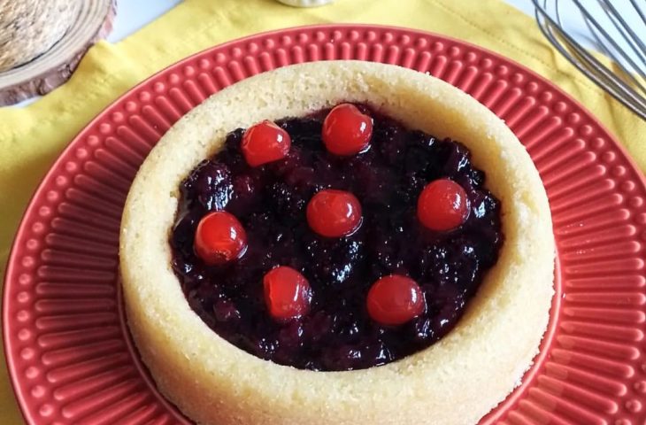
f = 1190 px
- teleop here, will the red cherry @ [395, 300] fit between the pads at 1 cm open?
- no
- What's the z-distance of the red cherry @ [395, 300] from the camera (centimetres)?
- ~43.4 cm
